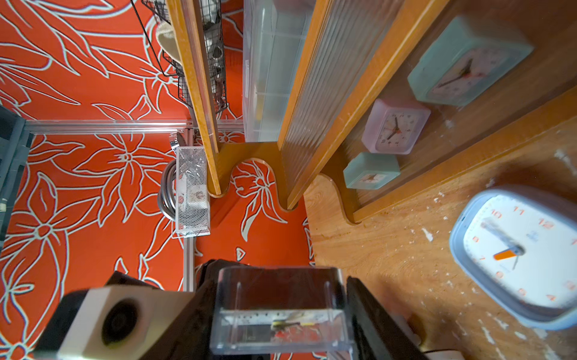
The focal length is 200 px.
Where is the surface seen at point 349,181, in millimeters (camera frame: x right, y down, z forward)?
(108, 9, 327)

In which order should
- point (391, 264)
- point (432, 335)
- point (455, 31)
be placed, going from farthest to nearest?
point (391, 264) → point (432, 335) → point (455, 31)

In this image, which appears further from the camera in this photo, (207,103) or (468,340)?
(468,340)

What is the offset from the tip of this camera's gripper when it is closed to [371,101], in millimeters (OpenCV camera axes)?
(69, -104, 61)

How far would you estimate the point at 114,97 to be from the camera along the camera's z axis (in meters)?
0.656

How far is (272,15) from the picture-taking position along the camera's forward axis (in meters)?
0.287

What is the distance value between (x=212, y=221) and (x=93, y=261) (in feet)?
1.190

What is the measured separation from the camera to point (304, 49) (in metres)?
0.264

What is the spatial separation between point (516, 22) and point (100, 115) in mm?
1014

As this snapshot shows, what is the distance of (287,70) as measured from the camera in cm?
35.9

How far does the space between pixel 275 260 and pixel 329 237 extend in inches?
10.00

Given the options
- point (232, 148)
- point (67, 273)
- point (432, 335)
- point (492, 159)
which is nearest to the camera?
point (492, 159)

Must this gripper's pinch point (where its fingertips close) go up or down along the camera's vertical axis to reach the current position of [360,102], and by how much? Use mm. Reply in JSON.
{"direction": "up", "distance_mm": 105}

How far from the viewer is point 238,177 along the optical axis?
2.684ft

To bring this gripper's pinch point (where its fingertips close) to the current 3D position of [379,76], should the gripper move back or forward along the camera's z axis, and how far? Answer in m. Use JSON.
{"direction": "forward", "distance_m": 0.043}

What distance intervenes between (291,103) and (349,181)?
6.02 inches

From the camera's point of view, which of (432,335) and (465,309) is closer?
(465,309)

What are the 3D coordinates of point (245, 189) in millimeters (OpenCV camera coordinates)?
(-149, 53, 808)

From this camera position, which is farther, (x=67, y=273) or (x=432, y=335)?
(x=67, y=273)

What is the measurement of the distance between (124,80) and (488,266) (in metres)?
0.862

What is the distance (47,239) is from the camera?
2.039 ft

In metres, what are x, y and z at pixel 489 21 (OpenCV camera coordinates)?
(0.168, -0.116, 0.163)

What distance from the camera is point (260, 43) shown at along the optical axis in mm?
319

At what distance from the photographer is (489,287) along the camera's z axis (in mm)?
190

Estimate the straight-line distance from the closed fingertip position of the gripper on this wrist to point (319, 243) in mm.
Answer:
601

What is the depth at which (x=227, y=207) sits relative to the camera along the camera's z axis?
770 mm

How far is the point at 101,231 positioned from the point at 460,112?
3.067 feet
